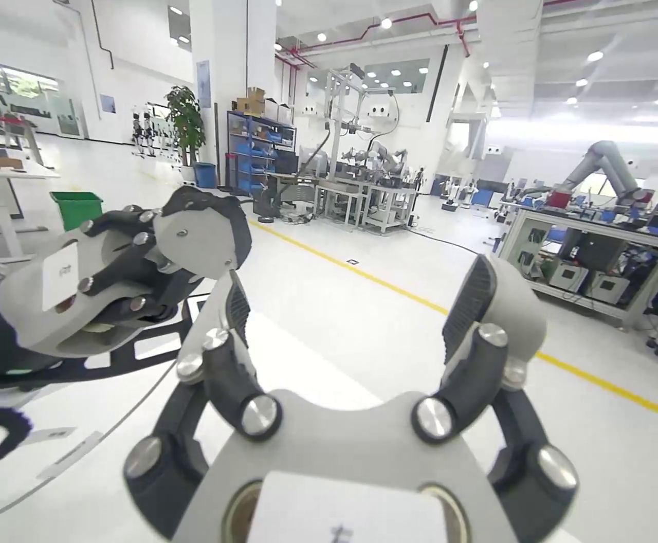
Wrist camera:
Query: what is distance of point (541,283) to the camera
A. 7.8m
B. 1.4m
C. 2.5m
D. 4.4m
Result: C
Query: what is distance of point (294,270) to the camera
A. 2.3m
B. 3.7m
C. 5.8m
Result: A
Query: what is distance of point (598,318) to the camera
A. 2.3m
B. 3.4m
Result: A
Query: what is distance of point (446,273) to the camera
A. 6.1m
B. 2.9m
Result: B
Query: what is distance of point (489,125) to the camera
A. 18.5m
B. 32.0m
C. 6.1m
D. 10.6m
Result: C
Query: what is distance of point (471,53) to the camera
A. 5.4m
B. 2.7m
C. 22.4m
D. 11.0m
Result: A
